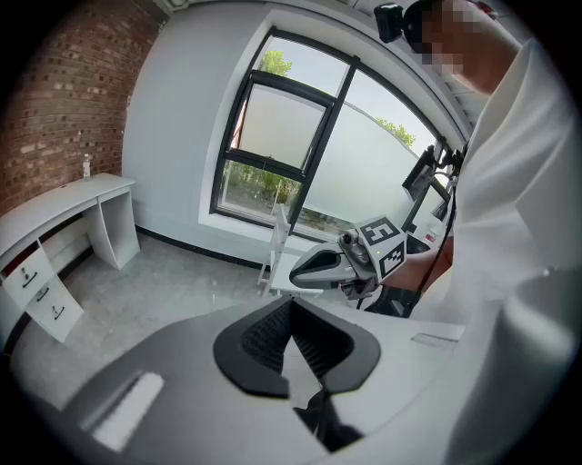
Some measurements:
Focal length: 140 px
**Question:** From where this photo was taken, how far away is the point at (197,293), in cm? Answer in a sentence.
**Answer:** The depth of the point at (197,293) is 100.3 cm.

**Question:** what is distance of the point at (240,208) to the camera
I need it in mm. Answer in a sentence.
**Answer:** The point at (240,208) sits 1586 mm from the camera.

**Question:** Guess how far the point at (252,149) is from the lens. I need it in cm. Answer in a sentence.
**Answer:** The point at (252,149) lies at roughly 131.9 cm from the camera.

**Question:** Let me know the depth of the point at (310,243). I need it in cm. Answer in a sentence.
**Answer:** From the viewpoint of this photo, the point at (310,243) is 166.1 cm away.

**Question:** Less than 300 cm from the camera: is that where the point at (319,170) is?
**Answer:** yes

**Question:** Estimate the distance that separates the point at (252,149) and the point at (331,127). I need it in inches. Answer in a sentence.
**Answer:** As the crow flies, the point at (252,149) to the point at (331,127) is 33.6 in.

